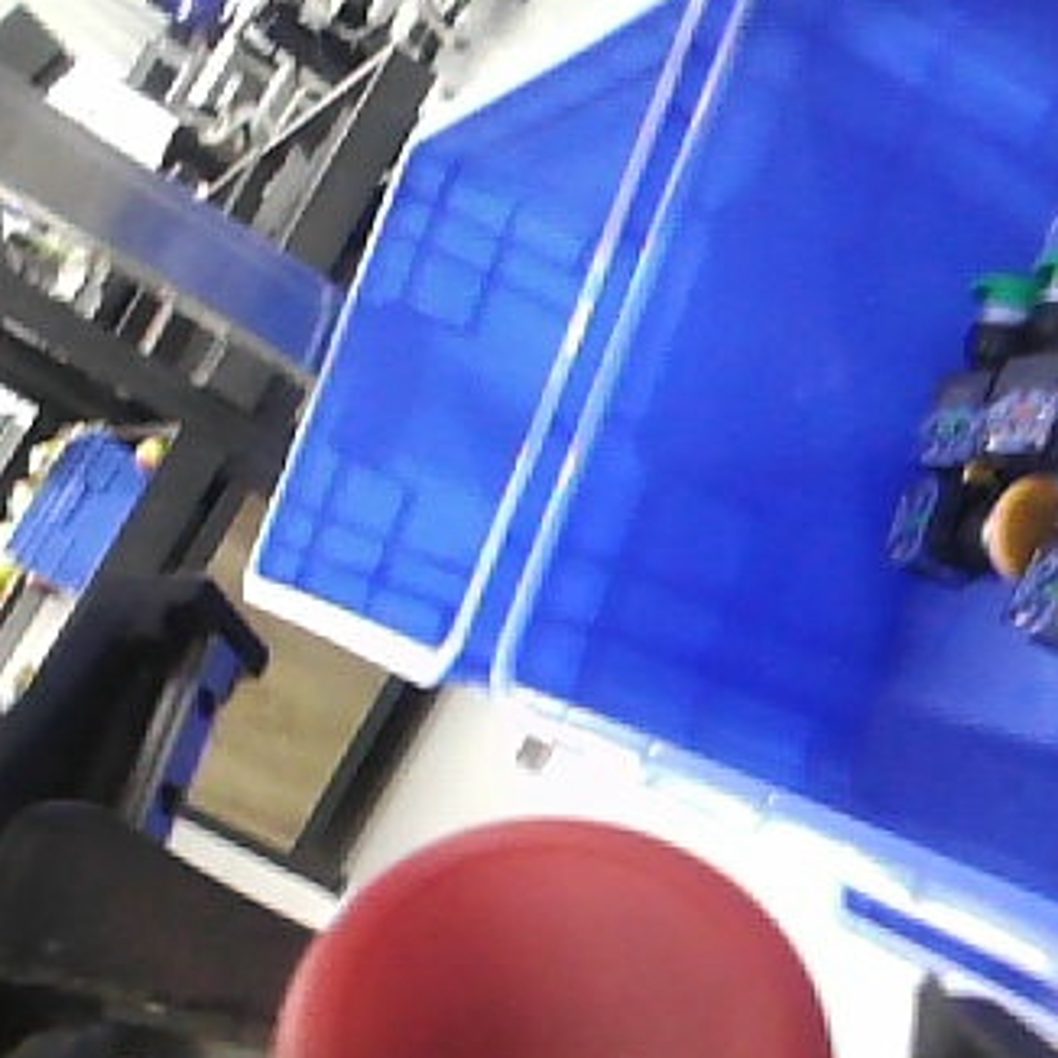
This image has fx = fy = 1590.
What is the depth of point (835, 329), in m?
0.63
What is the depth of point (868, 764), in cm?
64.2
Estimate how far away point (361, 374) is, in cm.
105.2
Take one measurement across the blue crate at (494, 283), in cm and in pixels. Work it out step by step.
Real span ≈ 31.6 cm
Edge pixels: (359, 645), (579, 55)
Apparent span = √((579 − 359)² + (645 − 55)²) = 630 px
